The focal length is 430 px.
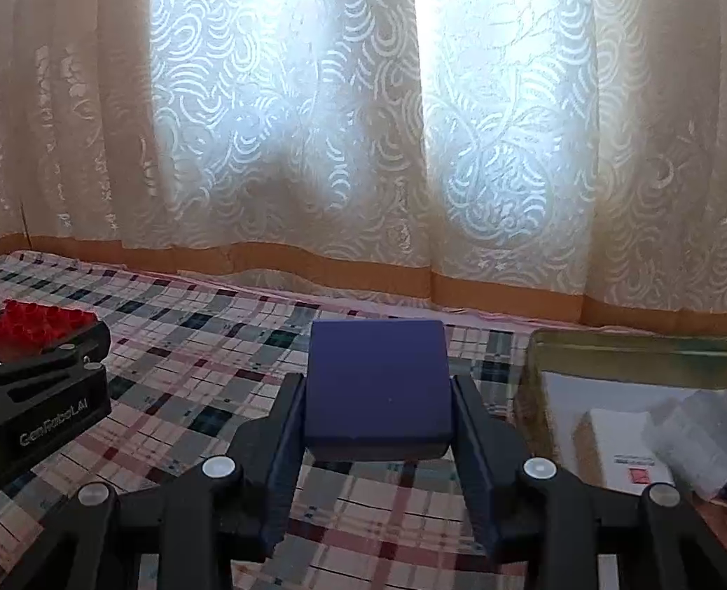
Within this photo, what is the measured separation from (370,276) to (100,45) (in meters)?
0.383

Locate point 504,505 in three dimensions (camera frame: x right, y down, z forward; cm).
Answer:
(2.6, 3.9, 7.0)

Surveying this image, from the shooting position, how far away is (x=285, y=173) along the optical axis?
403 mm

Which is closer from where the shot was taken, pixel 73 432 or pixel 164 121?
pixel 73 432

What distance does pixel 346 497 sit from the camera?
20.2 cm

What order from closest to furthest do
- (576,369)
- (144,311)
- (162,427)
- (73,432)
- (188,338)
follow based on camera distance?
(73,432)
(162,427)
(576,369)
(188,338)
(144,311)

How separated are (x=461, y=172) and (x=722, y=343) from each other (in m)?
0.254

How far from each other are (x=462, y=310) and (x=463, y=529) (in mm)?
227

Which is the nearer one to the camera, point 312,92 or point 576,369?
point 576,369

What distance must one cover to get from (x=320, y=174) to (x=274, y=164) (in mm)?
64

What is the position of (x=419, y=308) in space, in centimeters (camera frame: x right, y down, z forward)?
(5.0, 1.3, 38.6)

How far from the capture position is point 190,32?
323mm

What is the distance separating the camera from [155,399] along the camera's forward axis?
0.261 meters

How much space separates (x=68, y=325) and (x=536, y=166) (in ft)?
1.082

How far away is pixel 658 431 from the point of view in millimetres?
188

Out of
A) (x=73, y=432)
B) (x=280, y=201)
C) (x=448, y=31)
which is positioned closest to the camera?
(x=73, y=432)

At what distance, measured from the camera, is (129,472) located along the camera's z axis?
7.90 inches

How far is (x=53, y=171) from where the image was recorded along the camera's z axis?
0.439m

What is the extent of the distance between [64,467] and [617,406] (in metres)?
0.348

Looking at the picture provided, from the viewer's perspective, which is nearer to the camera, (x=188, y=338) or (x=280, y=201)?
(x=188, y=338)

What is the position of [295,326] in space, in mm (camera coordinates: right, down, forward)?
(-58, 27, 363)

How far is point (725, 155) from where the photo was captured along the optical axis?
0.255 metres

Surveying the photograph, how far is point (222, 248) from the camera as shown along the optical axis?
17.22 inches
